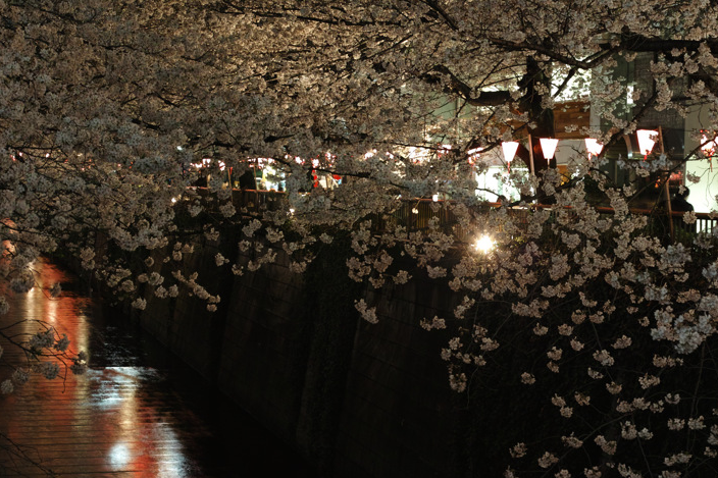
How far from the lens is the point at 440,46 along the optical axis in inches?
396

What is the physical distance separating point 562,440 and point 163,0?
7.69 m

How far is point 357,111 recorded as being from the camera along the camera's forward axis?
9973 millimetres

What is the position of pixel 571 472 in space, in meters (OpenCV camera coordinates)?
(1.68, 1.85, 7.88)

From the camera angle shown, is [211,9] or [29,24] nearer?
[29,24]

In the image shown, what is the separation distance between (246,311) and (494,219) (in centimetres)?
1048

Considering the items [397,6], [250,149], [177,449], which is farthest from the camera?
[177,449]

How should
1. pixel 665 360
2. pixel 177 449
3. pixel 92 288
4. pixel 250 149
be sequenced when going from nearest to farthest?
1. pixel 665 360
2. pixel 250 149
3. pixel 177 449
4. pixel 92 288

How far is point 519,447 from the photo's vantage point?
25.9ft

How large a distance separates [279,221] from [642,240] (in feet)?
11.8

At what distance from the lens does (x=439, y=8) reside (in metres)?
7.58

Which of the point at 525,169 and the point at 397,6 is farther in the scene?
the point at 525,169

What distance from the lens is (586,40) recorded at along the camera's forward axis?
7.37 metres

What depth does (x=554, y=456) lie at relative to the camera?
7.78 metres

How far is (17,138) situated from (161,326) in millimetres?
17584

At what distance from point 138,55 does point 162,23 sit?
5274mm

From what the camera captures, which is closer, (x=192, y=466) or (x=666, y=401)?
(x=666, y=401)

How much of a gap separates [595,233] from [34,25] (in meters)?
4.21

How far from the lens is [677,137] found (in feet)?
75.9

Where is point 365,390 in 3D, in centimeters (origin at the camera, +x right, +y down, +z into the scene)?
(8, 190, 1250)

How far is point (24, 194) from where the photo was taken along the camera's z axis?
606cm

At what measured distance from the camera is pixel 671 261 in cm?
554

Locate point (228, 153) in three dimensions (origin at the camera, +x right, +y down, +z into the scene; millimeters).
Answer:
(-1013, -668, 7746)
